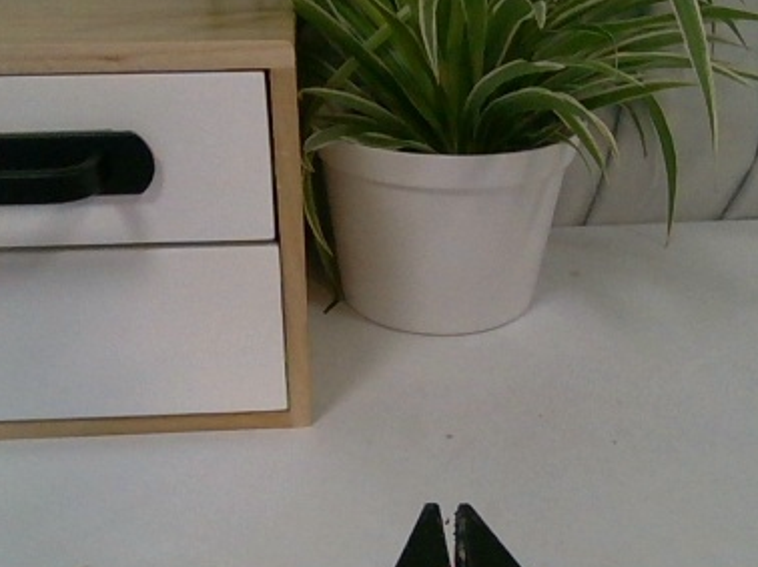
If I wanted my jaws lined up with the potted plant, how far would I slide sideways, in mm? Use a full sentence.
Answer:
The TCP must translate sideways to align with the potted plant, by 60 mm right.
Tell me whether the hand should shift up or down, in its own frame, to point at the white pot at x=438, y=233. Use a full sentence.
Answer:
For pointing at the white pot at x=438, y=233, the required vertical shift in the gripper frame is down.
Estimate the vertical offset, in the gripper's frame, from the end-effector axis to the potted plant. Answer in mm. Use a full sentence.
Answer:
Measured in the wrist cam image, the potted plant's vertical distance from the end effector's aim line is 16 mm up.
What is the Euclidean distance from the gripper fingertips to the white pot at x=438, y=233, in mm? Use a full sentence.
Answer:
The gap from the gripper tips to the white pot is around 404 mm.
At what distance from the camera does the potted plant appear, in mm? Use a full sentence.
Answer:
The distance from the camera to the potted plant is 420 mm.
